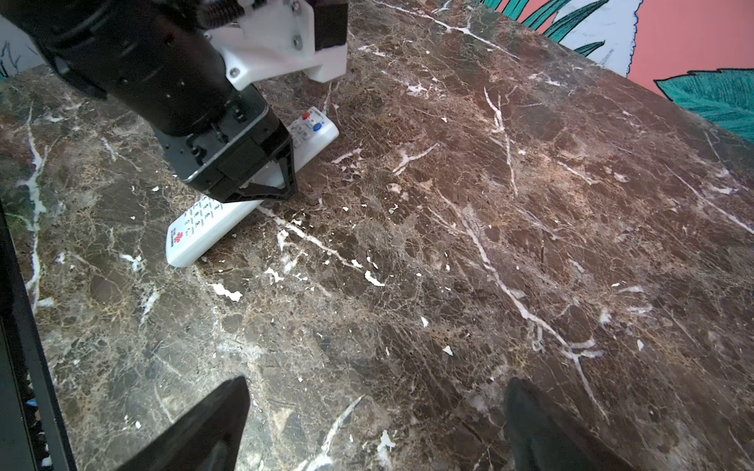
How far are the fingers' ends from the red logo at (180, 236)? (in centimeters)
Answer: approx 24.4 cm
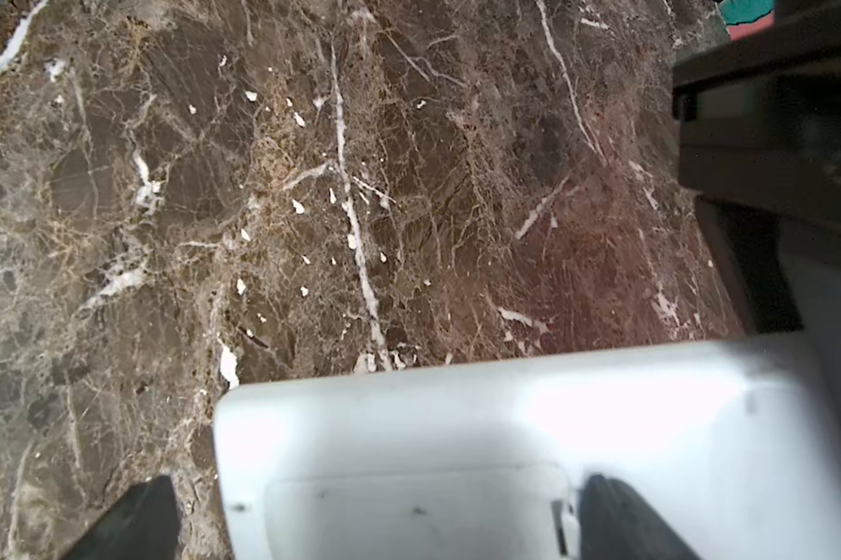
How far are the fingers' ends from the battery cover at (409, 530)? (in centimeters)
Answer: approx 1.6 cm
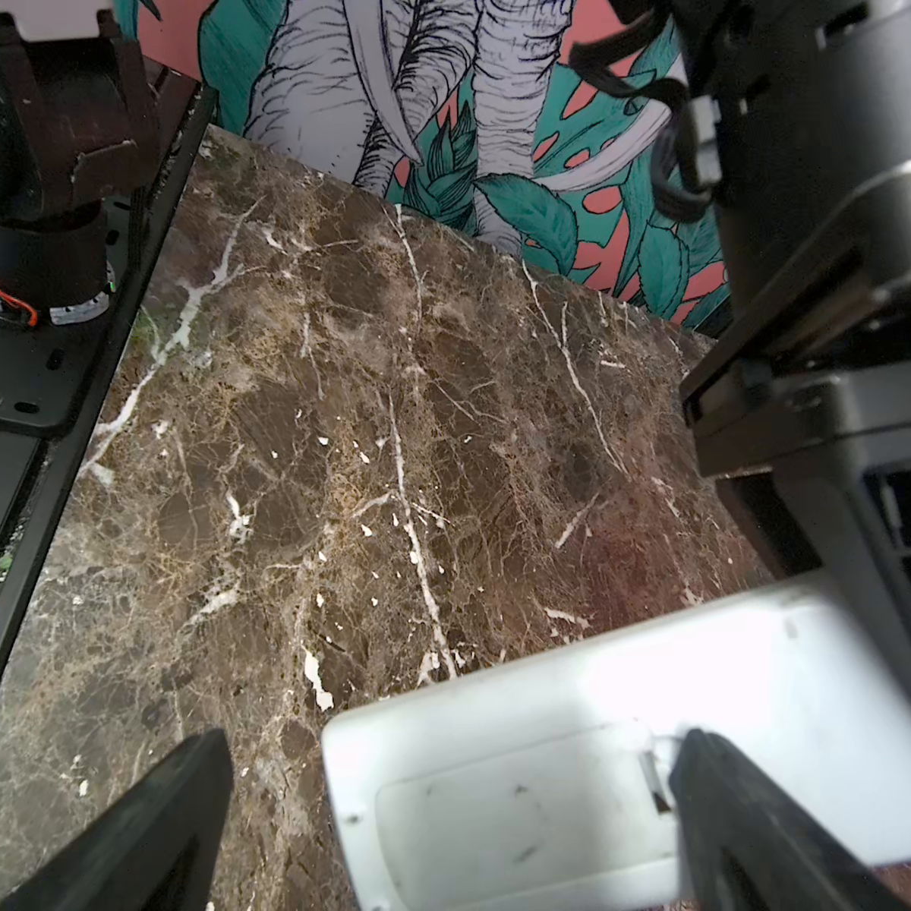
How far are the fingers' ends from the battery cover at (515, 805)? (in centimeters)
Answer: approx 2.2 cm
